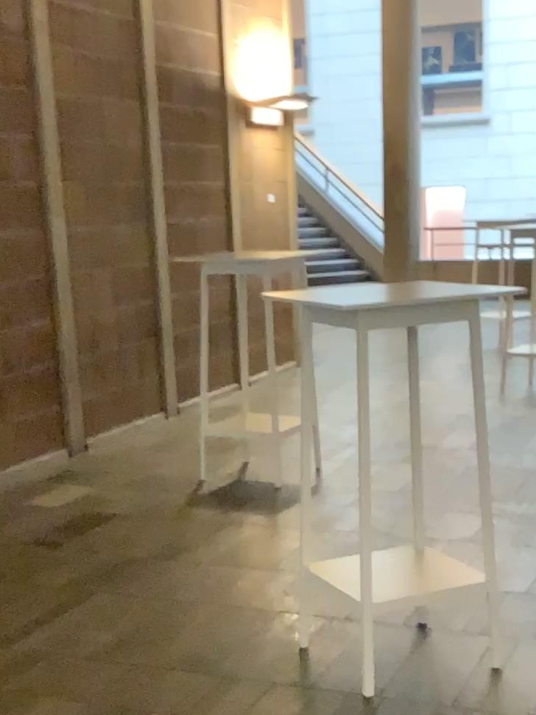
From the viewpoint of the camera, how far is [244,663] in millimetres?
3738

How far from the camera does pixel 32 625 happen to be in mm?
4150

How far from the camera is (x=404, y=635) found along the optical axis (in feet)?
12.7

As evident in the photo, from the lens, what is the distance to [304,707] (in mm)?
3389

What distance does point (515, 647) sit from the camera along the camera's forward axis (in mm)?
3775
